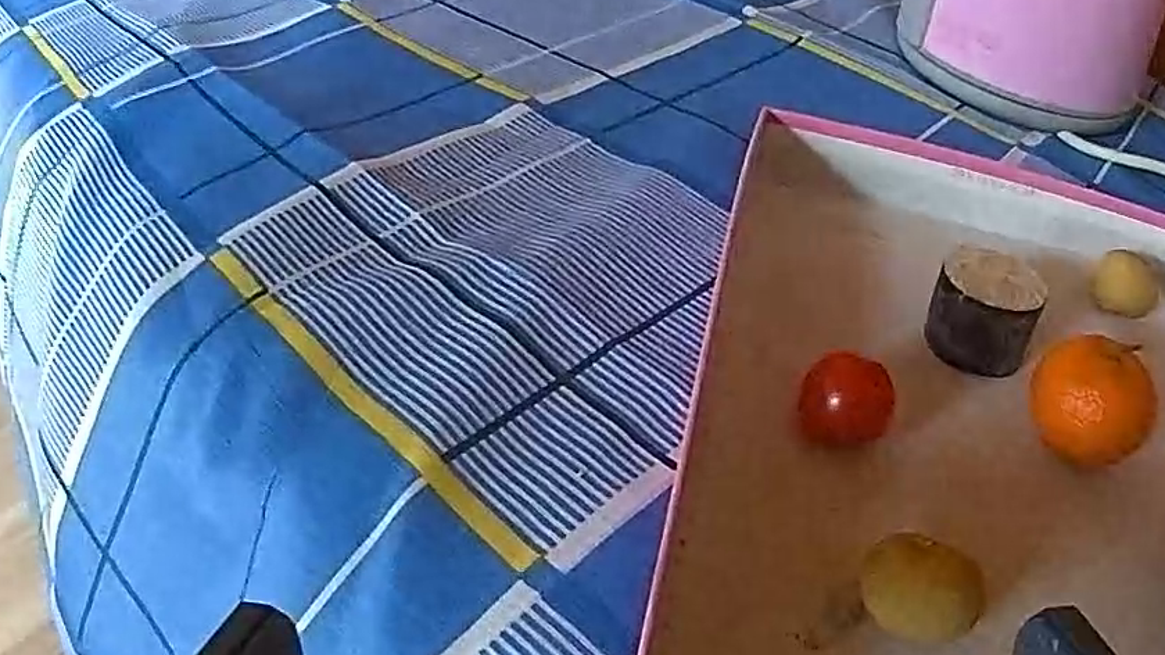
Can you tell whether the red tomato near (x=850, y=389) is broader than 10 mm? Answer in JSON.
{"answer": true}

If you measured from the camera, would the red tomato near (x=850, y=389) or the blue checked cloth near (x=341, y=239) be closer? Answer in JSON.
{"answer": "red tomato"}

